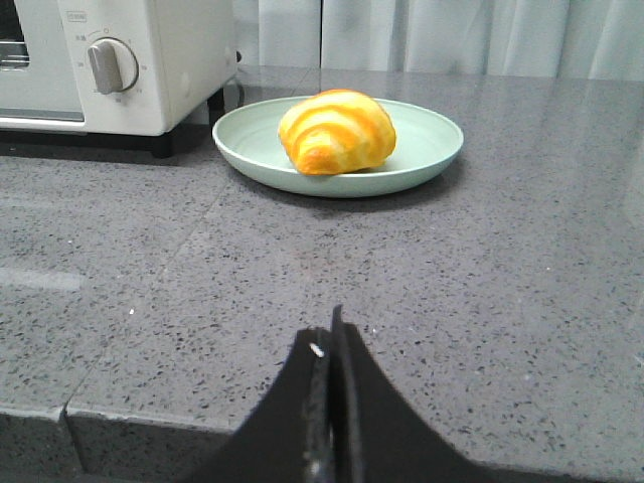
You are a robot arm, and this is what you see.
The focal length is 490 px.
Depth of the spot at (524, 190) from the viewer in centimeters? No need to be exact. Answer in JSON.
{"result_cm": 36}

Where in the image can you see a plate? Answer in JSON.
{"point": [423, 151]}

